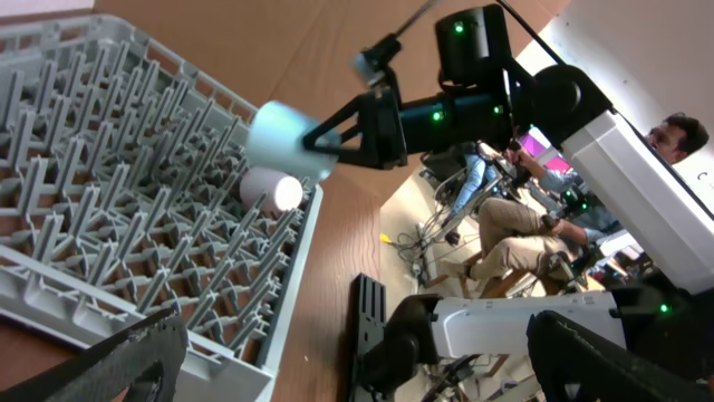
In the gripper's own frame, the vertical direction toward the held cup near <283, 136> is down.
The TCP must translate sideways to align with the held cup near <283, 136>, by 8.1 cm to the left.
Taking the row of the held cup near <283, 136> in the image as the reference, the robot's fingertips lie below it.
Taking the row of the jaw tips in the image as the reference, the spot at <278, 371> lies below it.
